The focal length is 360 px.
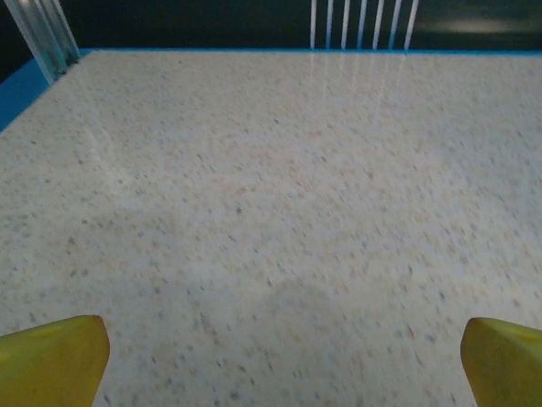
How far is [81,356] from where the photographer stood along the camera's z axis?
8.4cm

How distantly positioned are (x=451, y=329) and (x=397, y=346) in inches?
1.14

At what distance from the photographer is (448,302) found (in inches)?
7.03

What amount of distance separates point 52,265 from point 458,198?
0.828 ft

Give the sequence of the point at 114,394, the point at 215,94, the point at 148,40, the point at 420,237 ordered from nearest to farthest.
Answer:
the point at 114,394, the point at 420,237, the point at 215,94, the point at 148,40

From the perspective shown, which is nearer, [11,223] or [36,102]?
[11,223]

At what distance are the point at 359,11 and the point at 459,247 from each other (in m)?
0.313

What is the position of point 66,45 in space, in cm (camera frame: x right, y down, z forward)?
(-25.7, -19.8, 45.0)

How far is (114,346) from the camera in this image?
0.561ft

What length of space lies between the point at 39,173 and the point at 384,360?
0.876ft

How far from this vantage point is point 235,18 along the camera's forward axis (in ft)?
1.396

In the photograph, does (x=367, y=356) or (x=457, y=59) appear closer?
(x=367, y=356)

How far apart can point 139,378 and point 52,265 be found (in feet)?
0.305

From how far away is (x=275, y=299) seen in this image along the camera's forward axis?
185 mm

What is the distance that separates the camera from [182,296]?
0.619ft

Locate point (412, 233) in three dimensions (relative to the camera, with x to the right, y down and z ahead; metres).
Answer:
(0.084, 0.018, 0.211)

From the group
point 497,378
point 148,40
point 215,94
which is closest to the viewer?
point 497,378

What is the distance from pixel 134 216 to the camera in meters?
0.232

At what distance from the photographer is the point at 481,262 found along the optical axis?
0.194 meters

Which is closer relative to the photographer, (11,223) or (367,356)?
(367,356)

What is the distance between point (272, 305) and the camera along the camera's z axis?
0.599 ft

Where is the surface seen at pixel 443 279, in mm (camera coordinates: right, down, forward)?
(92, 41, 188)

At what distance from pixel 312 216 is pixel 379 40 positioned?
29.9 centimetres
